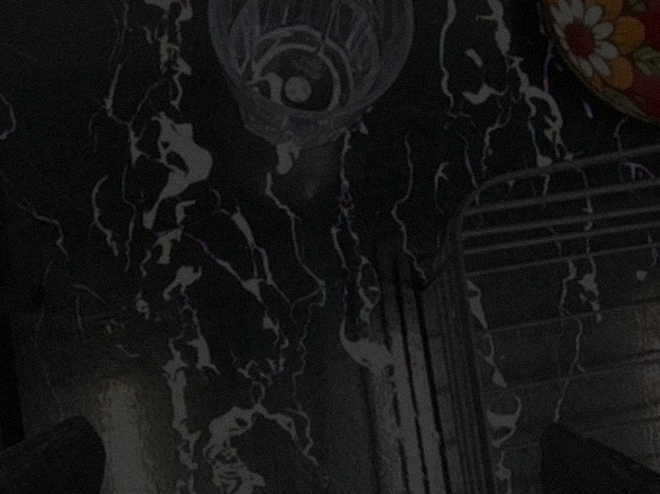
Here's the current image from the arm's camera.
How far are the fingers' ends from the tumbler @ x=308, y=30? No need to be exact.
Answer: It's 0.29 m.
